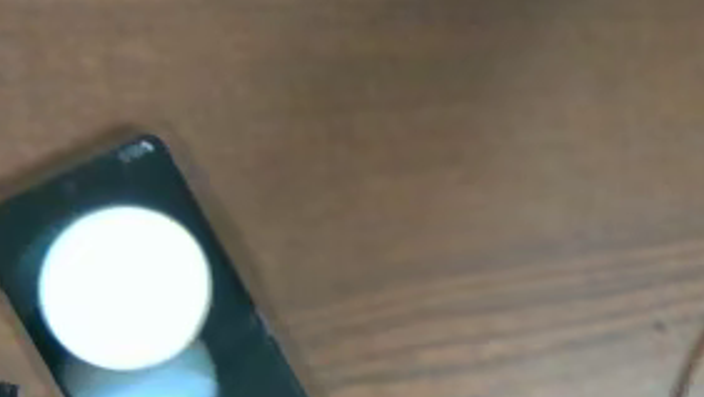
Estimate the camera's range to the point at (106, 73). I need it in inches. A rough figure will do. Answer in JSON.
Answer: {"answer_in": 12}
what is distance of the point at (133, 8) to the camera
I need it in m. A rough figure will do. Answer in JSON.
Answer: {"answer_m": 0.32}
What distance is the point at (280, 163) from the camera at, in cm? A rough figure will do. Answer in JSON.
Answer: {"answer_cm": 32}
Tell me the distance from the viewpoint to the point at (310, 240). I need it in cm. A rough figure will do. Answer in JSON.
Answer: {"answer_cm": 32}
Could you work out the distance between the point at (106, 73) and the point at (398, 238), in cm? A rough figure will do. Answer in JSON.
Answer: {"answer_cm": 13}
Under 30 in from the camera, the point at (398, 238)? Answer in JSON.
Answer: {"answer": true}
